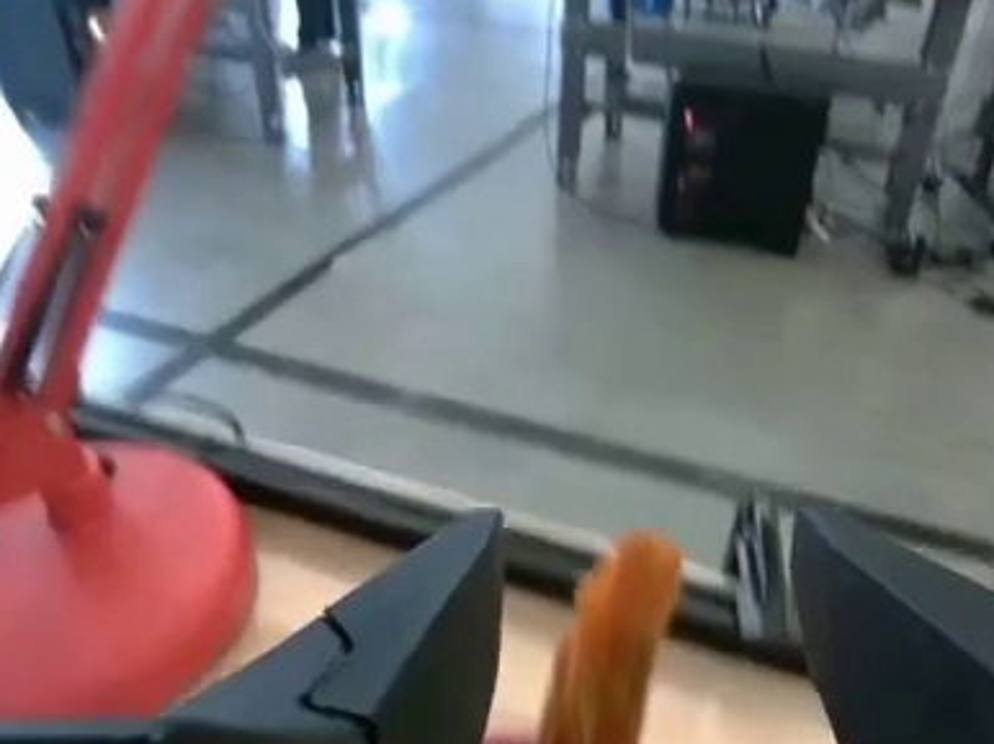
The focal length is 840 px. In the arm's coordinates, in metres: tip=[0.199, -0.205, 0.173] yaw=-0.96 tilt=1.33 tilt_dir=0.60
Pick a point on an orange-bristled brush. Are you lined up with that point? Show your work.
Orange-bristled brush: at (629, 590)
Spot straight below the gripper: (650, 724)
Error right in the picture ≈ -0.004 m
Error up in the picture ≈ 0.010 m
Picture right, in the arm's axes = (cos(yaw), sin(yaw)) = (cos(-0.96), sin(-0.96)) = (0.574, -0.819)
Picture up, in the arm's axes = (-sin(yaw), cos(yaw)) = (0.819, 0.574)
Move = error right × picture right + error up × picture up = -0.004 × (0.574, -0.819) + 0.010 × (0.819, 0.574) = (0.006, 0.009) m
Target = tip + move = (0.199, -0.205) + (0.006, 0.009) = (0.205, -0.196) m
Distance to move = √(0.006² + 0.009²) = 0.011 m
Lined up (within 0.02 m)? 0.011 < 0.02, so yes
